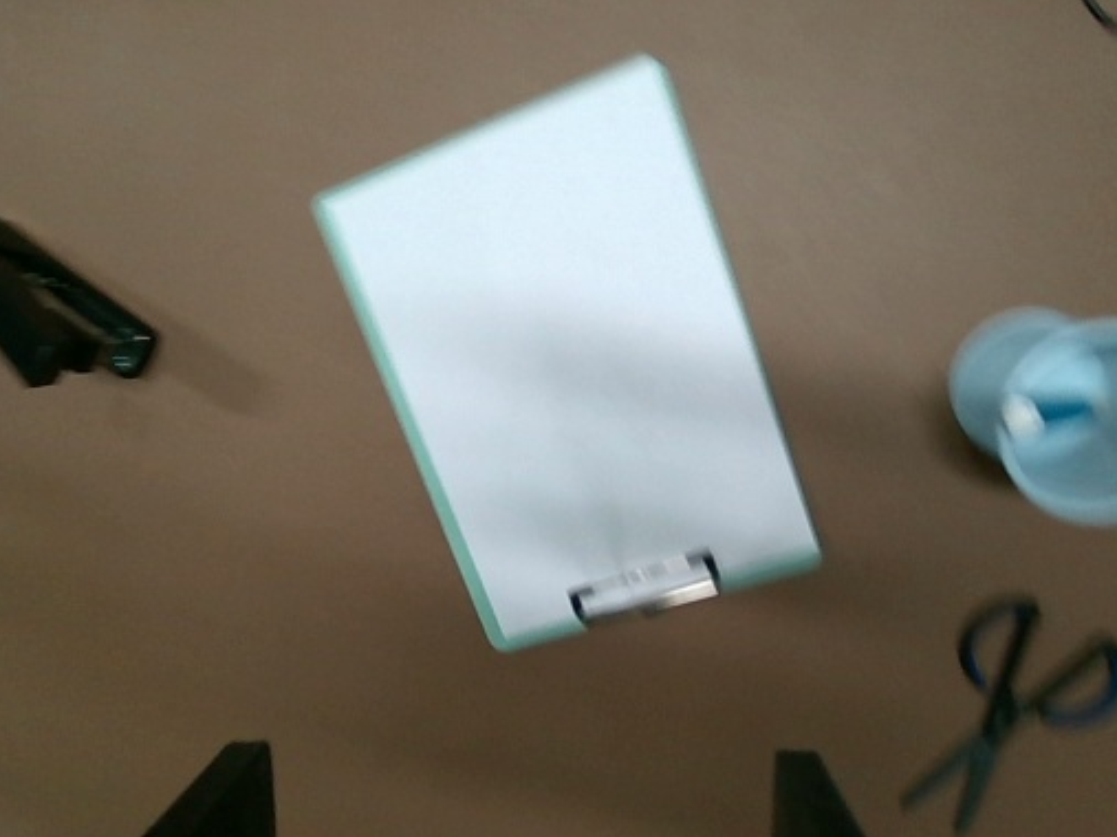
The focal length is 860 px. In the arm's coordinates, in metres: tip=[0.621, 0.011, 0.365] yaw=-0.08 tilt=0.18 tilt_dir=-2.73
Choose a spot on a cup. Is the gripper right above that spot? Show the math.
Cup: at (1111, 459)
Going straight down, the gripper lands at: (658, 437)
Error right in the picture: about 0.237 m
Error up in the picture: about 0.001 m
Picture right, in the arm's axes = (cos(yaw), sin(yaw)) = (cos(-0.08), sin(-0.08)) = (0.997, -0.080)
Picture up, in the arm's axes = (-sin(yaw), cos(yaw)) = (0.080, 0.997)
Move = error right * picture right + error up * picture up = 0.237 * (0.997, -0.080) + 0.001 * (0.080, 0.997) = (0.236, -0.018) m
New position = tip + move = (0.621, 0.011) + (0.236, -0.018) = (0.857, -0.007) m
Distance to move = sqrt(0.236^2 + (-0.018)^2) = 0.237 m
Lined up (within 0.02 m)? 0.237 >= 0.02, so no
